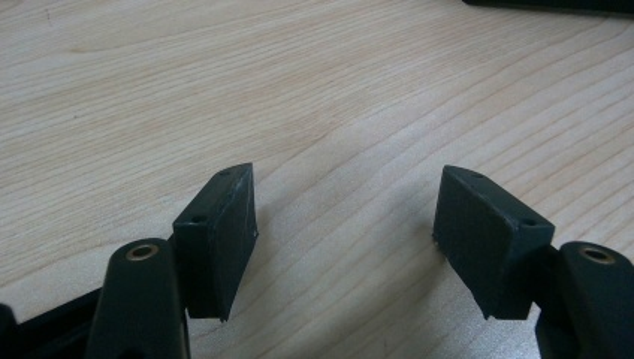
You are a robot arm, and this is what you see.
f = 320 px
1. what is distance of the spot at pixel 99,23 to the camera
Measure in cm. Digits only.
15.4
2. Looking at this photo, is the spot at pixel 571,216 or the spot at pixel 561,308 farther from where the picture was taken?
spot at pixel 571,216
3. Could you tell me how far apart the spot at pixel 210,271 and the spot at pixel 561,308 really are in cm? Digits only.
6.4
